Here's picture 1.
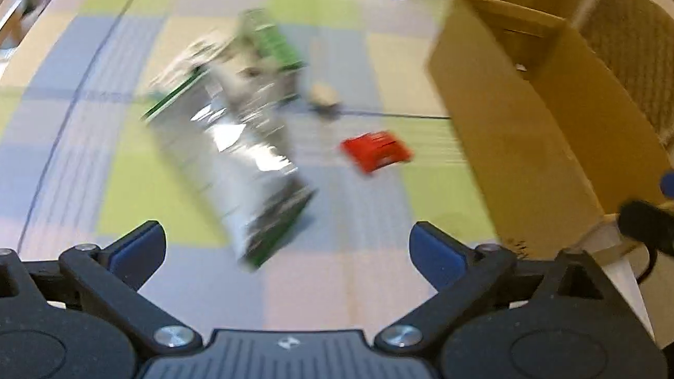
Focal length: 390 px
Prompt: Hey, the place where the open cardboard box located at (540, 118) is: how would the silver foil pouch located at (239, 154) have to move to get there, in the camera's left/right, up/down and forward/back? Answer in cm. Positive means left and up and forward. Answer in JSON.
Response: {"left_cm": -26.3, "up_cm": 3.1, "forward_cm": -1.9}

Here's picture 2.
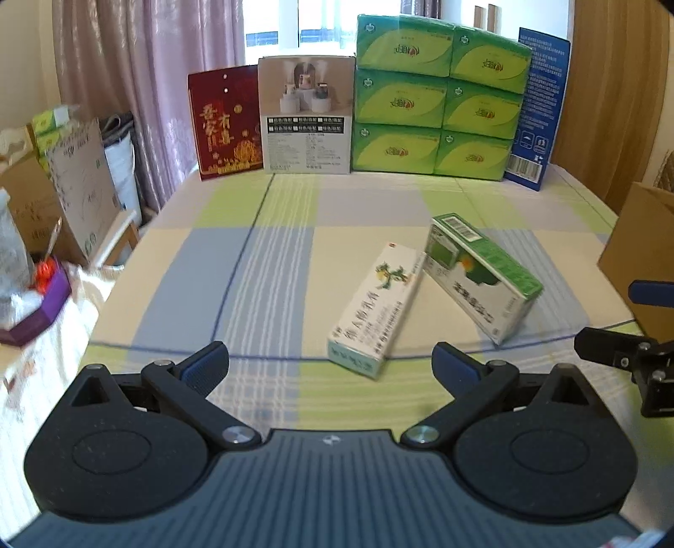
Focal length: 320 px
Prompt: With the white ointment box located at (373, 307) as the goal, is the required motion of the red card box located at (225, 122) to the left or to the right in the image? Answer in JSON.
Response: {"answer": "right"}

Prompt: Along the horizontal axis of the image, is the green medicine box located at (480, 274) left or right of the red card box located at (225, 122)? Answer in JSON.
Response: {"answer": "right"}

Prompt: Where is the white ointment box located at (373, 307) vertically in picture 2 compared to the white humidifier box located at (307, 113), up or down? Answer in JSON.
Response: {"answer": "down"}

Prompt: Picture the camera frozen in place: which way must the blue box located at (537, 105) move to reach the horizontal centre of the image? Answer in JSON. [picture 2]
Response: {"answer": "left"}

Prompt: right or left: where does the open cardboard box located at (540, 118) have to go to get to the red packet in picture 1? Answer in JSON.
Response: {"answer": "left"}

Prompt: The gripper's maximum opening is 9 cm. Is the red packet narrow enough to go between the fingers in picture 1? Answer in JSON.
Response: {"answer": true}

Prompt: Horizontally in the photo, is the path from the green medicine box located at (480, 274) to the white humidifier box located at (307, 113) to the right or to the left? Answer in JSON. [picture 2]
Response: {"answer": "left"}

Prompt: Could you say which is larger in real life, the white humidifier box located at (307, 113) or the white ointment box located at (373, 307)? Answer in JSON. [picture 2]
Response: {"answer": "white humidifier box"}

